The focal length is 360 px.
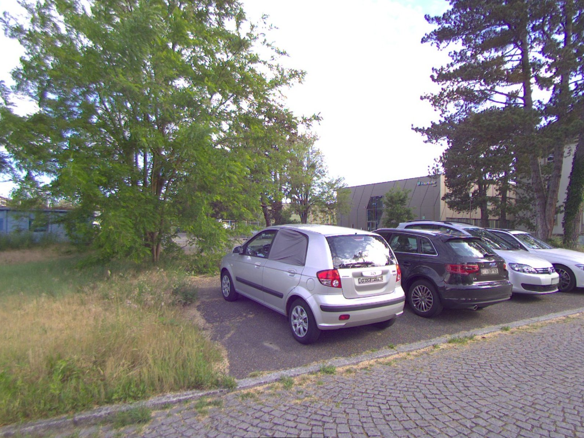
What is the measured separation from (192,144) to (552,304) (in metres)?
7.72

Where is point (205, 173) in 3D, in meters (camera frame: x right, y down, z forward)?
(-1.87, -0.93, 7.71)

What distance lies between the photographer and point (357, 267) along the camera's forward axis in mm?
4598

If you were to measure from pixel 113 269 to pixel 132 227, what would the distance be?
1.34 m

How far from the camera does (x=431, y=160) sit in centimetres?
2689

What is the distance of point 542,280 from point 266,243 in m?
6.04

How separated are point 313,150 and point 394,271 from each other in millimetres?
41465

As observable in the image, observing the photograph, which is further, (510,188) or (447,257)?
(510,188)

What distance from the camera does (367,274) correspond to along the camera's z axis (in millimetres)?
4748

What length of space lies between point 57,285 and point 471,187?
161ft

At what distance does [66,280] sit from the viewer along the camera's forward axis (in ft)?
23.8

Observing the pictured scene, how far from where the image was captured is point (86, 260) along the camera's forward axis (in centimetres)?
824

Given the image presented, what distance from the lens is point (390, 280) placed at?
499cm

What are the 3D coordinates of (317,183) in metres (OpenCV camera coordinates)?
(3.33, -4.62, 48.03)

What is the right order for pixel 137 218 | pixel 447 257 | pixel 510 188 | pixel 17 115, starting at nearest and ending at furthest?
1. pixel 447 257
2. pixel 137 218
3. pixel 17 115
4. pixel 510 188

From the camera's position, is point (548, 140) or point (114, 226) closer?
point (114, 226)

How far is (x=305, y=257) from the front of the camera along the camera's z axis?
4721 mm

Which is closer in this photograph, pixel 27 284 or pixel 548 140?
pixel 27 284

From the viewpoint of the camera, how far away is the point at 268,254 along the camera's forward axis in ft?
17.8

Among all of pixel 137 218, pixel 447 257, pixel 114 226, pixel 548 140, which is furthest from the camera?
pixel 548 140

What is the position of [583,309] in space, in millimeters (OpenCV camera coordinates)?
(5815, 1743, 7286)

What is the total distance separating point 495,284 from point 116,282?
7043mm

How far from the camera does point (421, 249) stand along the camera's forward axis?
6371 mm
